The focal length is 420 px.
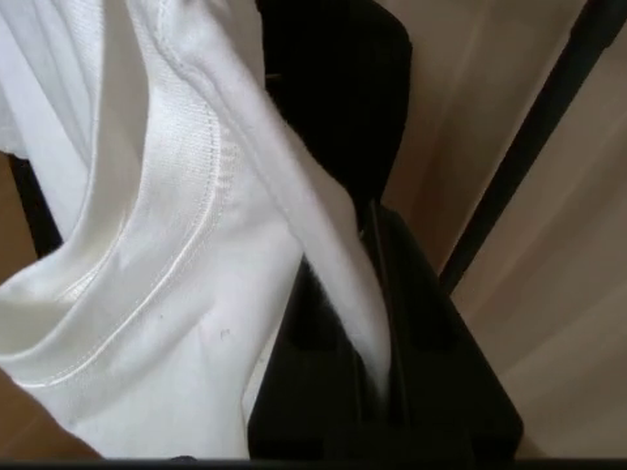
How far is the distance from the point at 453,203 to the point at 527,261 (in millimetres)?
151

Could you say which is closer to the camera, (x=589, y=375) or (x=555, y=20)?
(x=555, y=20)

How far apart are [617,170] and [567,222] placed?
4.16 inches

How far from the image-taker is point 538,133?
273mm

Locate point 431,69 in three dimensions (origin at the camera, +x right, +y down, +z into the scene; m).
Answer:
(0.167, -0.232, 0.587)

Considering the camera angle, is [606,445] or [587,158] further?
[606,445]

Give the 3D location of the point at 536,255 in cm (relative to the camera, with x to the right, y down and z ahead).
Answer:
(35.2, 3.2, 65.3)

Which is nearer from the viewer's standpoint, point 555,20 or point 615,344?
point 555,20

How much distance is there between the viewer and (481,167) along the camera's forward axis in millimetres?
623

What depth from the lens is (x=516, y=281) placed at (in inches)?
28.15

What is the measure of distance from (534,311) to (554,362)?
0.119 m

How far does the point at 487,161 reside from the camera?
0.606m

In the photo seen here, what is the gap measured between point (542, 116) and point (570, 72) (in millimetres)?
31

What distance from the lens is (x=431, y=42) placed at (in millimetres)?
561

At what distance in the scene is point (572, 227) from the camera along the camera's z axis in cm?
58.6

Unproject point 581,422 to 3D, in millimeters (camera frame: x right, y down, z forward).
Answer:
(523, 365, 795)

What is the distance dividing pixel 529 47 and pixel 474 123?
12.5 centimetres

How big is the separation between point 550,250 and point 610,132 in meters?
0.207

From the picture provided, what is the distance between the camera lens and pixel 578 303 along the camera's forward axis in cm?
64.6

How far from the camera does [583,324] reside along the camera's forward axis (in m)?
0.662

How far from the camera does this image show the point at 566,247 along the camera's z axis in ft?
1.999
